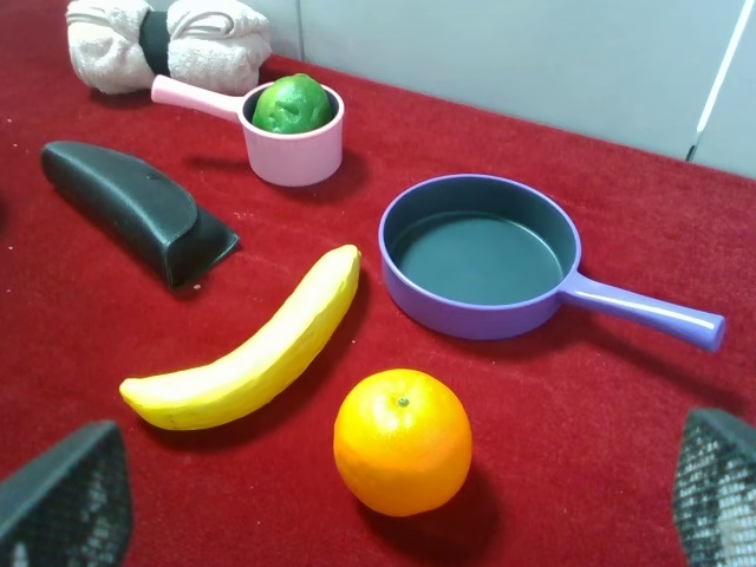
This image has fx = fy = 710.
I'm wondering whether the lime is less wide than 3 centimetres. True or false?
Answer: False.
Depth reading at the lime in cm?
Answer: 58.1
